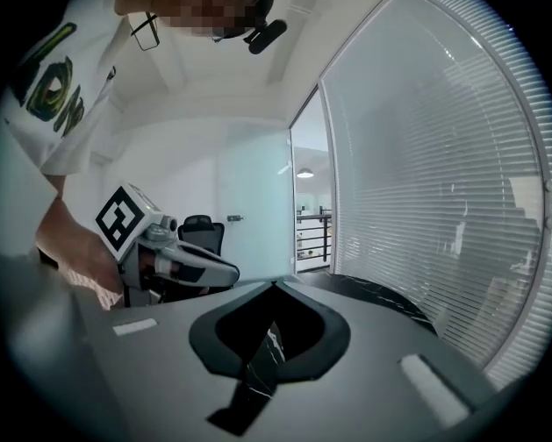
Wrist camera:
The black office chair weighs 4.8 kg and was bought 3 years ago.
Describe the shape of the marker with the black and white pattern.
The black and white patterned marker is square.
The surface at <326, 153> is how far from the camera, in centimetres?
220.2 centimeters.
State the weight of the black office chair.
4.8 kg
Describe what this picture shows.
A fisheye view of a bright office room shows a person on the left holding a device with a black and white marker, a black office chair, an open door and a glass partition with blinds.
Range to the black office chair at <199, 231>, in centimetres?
130.0 centimeters.
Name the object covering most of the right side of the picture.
It is a glass partition with horizontal blinds.
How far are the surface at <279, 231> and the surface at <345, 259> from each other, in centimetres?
104.6 centimeters.
